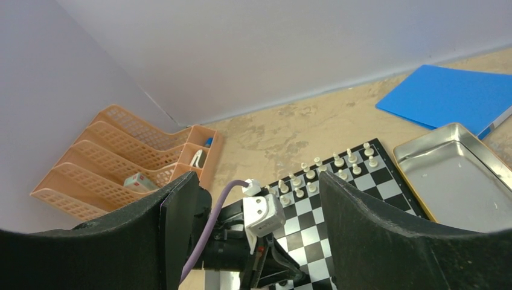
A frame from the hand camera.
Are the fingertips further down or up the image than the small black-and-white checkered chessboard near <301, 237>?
up
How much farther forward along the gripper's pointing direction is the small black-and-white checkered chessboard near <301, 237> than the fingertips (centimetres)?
about 9.3 cm
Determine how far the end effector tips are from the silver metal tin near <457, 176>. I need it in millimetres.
about 424 mm
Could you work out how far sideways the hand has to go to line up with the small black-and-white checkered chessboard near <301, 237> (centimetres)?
right: 7.6 cm
